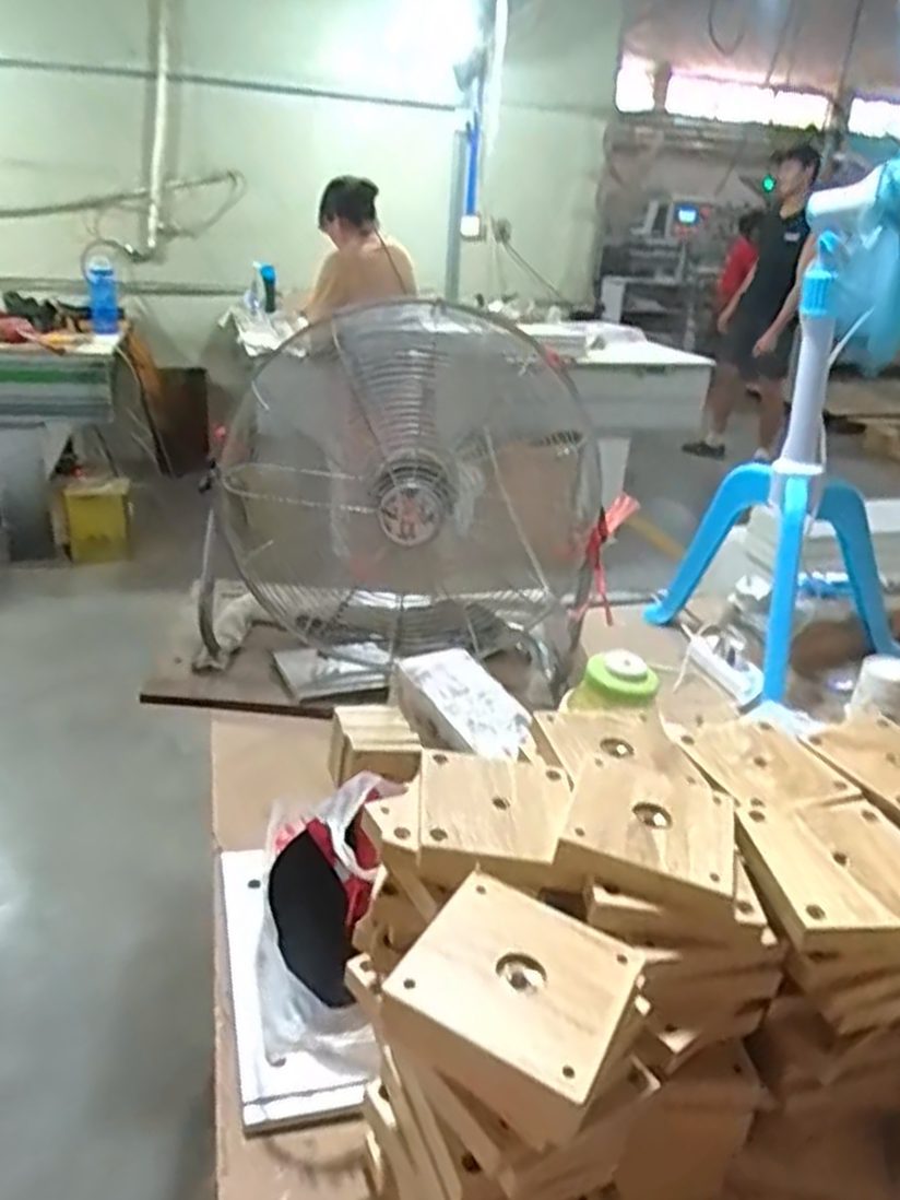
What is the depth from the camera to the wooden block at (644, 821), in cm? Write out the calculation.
Opposite edges: (557, 845), (735, 843)
Real span across the line of sight ≈ 8.9 cm
Span in the image = √((735 − 557)² + (845 − 843)²) = 178 px
Focal length ≈ 850 px
Depth = focal length × real span ÷ span in the image = 850 × 8.9 ÷ 178 = 42.5 cm
